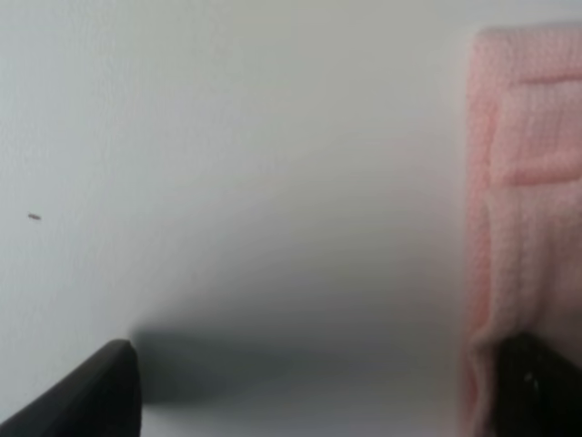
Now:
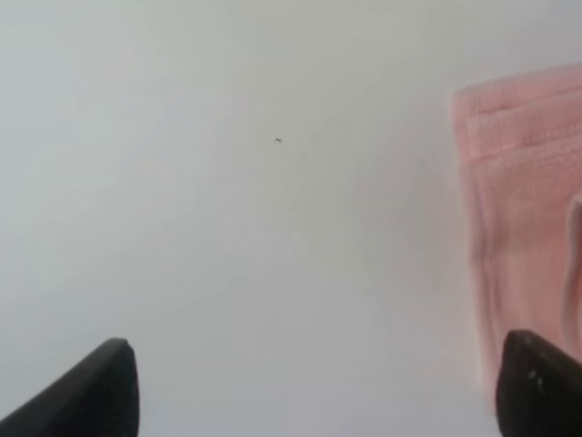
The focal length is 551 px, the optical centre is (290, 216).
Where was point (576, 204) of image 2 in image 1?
out of view
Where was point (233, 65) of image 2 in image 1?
out of view
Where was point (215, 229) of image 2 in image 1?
out of view
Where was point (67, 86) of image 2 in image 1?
out of view
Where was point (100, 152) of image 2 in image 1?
out of view
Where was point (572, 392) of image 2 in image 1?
on the gripper
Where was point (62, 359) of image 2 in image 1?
out of view
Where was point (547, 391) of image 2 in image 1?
on the gripper
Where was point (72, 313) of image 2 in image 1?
out of view
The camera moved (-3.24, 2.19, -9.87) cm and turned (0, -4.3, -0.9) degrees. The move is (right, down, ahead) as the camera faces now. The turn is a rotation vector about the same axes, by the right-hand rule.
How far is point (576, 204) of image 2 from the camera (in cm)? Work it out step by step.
Same point in image 1: out of view, so can't triangulate
Estimated depth ≈ 19.7 cm
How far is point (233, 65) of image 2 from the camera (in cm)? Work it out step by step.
Same point in image 1: out of view, so can't triangulate
Estimated depth ≈ 19.4 cm
